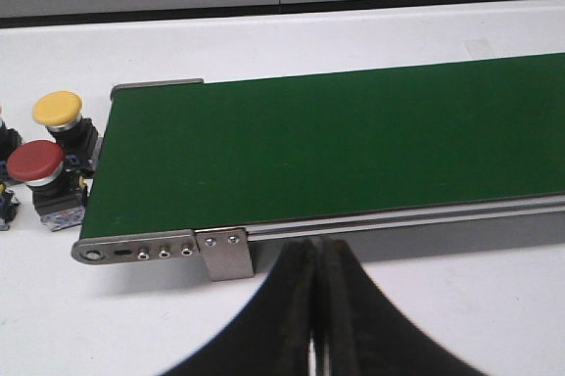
Width across the yellow button located at (58,112), please. (in m) Round it.
Answer: 0.04 m wide.
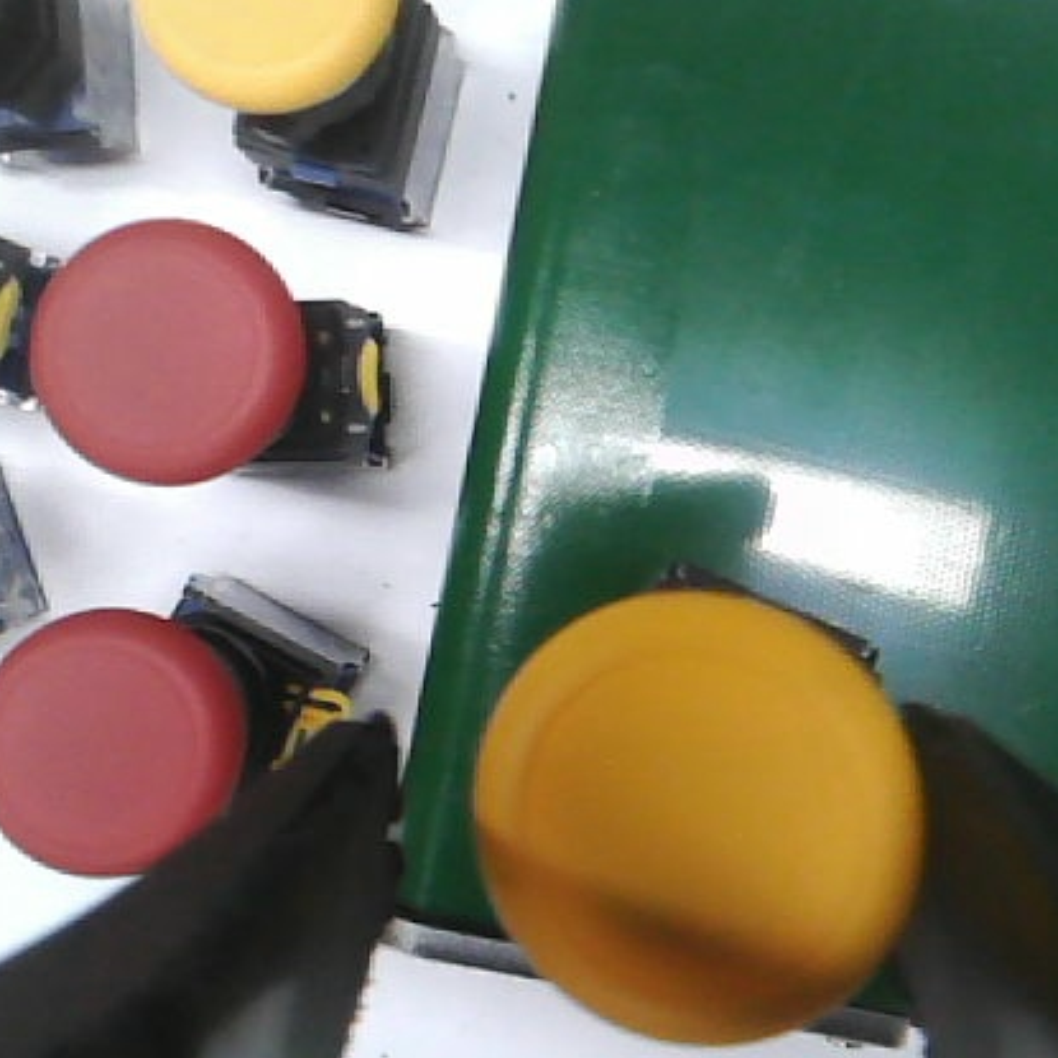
Width across the yellow mushroom-head push button, please. (in m) Round it.
Answer: 0.04 m wide.
